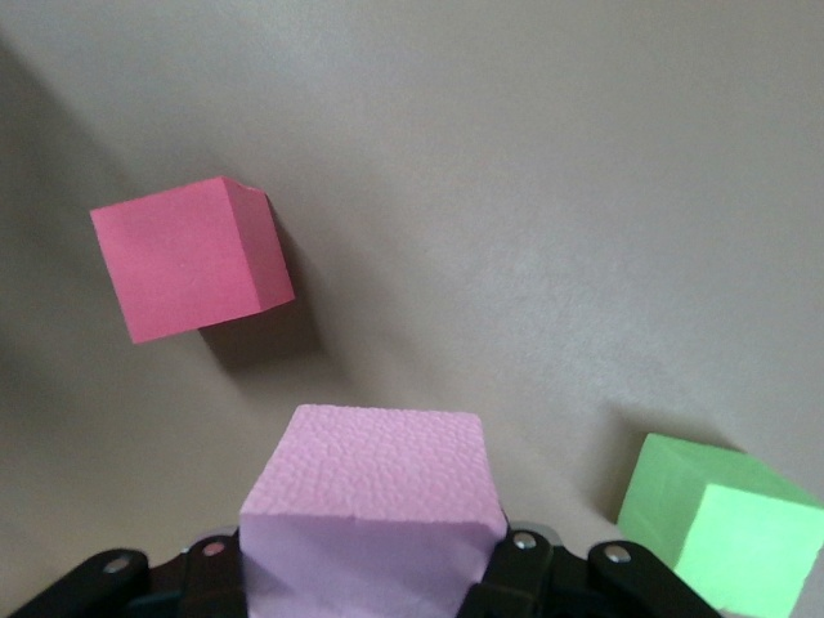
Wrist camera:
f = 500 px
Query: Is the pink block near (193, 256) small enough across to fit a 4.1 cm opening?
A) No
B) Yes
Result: A
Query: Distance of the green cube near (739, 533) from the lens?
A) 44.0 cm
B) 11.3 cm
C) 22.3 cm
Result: C
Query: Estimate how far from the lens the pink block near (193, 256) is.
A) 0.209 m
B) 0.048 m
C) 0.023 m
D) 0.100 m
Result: A
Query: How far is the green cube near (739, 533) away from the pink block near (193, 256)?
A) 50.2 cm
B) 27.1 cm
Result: B
